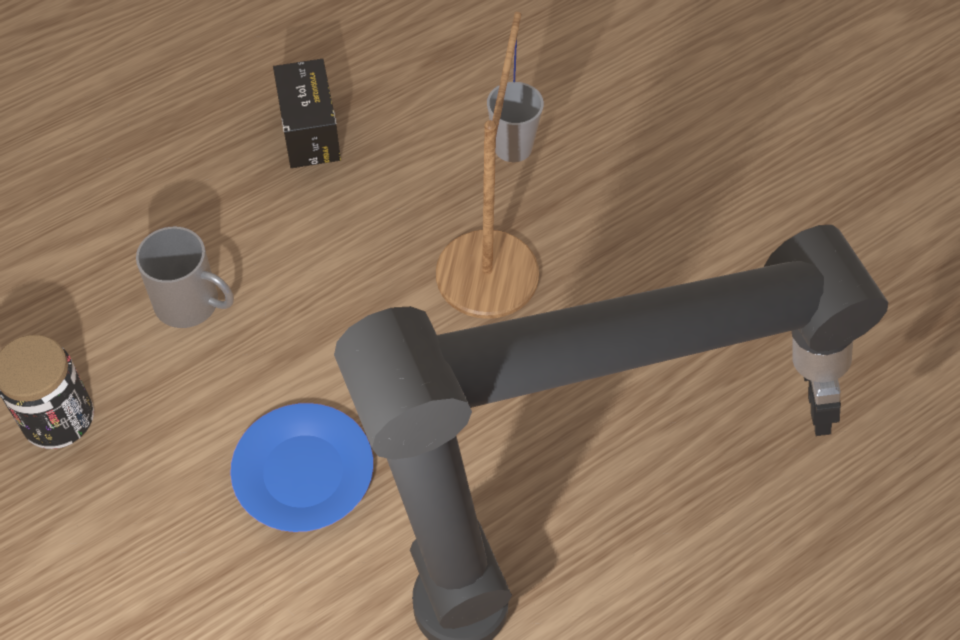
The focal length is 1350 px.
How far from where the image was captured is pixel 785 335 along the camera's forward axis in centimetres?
170.6

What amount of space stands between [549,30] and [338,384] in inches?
25.81

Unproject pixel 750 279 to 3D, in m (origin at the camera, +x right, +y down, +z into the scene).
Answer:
(0.239, -0.036, 1.194)

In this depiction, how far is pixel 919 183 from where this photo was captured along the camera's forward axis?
6.024 feet

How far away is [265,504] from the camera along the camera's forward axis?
1.57 m

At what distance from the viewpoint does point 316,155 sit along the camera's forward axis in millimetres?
1829

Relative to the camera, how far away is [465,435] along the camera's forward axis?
5.342 ft

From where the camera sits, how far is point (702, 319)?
115.3 centimetres

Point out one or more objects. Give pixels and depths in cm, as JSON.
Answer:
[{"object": "plate", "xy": [301, 467], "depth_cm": 160.0}, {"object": "cup", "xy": [516, 111], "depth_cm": 170.7}]

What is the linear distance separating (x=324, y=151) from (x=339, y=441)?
43.0cm

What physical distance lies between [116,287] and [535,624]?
0.69 meters

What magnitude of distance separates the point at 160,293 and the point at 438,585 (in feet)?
1.72

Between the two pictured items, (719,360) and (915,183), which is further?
(915,183)

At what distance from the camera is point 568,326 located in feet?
3.59

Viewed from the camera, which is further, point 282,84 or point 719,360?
point 282,84

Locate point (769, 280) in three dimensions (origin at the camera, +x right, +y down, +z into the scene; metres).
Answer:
(0.257, -0.035, 1.201)

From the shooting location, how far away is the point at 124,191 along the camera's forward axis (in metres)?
1.82

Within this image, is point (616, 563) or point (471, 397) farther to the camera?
point (616, 563)
